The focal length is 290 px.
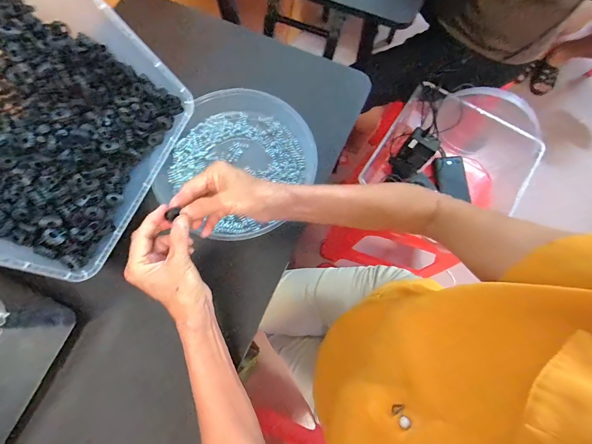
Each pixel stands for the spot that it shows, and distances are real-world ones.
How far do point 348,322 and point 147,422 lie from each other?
407 millimetres

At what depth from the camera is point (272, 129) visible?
46.4cm

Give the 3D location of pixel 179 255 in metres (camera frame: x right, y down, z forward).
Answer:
(-0.123, 0.036, 0.306)

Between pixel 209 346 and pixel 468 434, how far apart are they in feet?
0.789

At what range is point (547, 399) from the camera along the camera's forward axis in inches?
5.88

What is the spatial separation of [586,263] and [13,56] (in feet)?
2.007

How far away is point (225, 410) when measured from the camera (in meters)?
0.306

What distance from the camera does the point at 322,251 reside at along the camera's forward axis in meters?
1.158

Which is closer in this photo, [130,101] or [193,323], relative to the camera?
[193,323]

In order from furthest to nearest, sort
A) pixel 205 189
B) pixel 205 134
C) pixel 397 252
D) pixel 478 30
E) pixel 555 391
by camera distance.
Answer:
pixel 397 252 > pixel 478 30 > pixel 205 134 > pixel 205 189 > pixel 555 391

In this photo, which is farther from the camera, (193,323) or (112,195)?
(112,195)

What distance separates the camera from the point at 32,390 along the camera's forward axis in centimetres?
37.0

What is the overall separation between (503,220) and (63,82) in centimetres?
54.5

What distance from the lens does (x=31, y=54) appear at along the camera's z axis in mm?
357

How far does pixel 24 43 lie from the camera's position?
35.3 cm

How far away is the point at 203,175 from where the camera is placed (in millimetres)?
324

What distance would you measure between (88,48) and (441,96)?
0.669 m

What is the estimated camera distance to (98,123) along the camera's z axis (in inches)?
15.66

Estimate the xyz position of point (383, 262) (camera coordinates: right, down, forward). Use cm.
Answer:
(30.3, 14.0, 99.2)

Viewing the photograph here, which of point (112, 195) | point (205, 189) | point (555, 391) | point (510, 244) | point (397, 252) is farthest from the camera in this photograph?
point (397, 252)

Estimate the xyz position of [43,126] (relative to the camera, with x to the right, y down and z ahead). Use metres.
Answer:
(-0.329, -0.125, 0.375)

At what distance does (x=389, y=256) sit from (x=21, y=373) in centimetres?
91.5

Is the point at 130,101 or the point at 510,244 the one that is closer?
the point at 510,244
